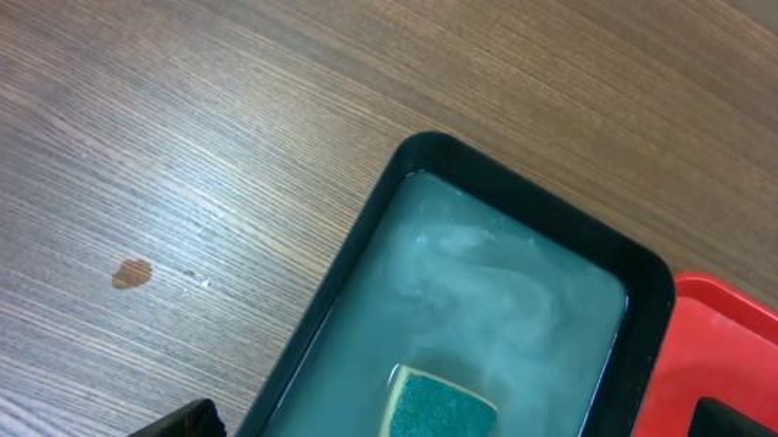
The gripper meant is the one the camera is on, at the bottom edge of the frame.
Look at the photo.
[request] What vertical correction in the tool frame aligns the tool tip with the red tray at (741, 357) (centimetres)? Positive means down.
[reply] 13.3
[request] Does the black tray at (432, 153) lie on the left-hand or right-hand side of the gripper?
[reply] left
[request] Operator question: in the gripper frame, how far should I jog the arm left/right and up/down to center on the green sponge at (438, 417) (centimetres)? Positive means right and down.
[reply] -0.9, 10.8
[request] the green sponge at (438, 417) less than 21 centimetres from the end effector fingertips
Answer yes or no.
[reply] yes
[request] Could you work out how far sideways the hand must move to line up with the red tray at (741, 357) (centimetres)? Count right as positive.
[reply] 20.0
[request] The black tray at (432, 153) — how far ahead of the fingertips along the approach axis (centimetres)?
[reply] 20.4
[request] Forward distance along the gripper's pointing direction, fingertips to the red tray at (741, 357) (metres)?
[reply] 0.192
